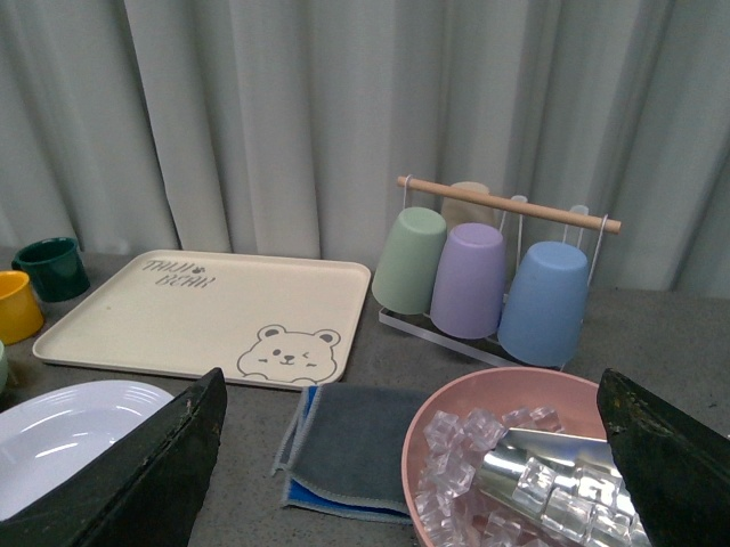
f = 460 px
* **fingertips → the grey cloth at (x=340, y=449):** 33.6 cm
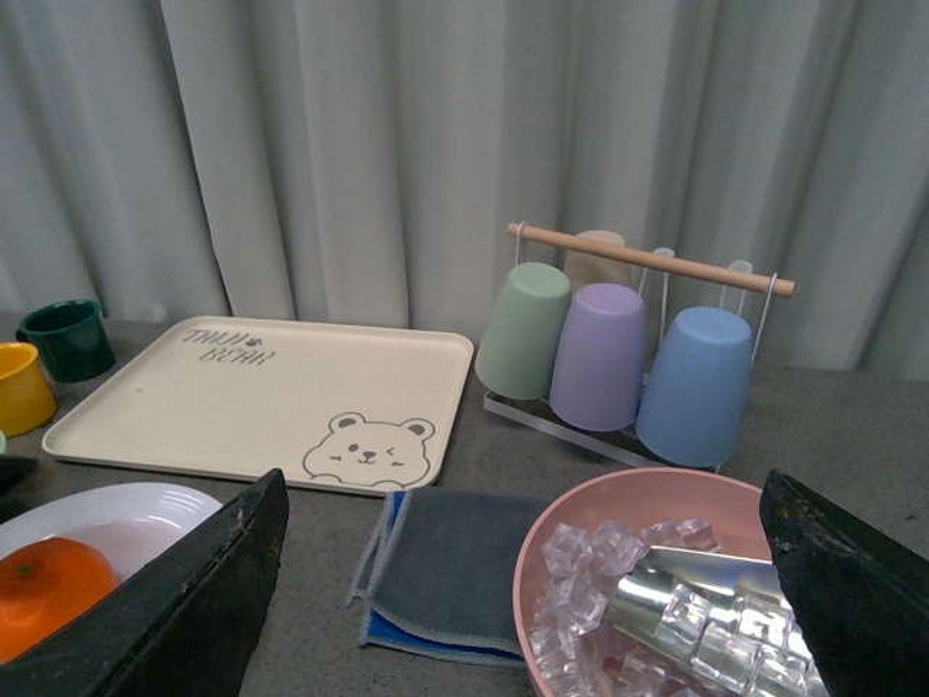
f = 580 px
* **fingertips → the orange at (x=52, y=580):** 38.4 cm
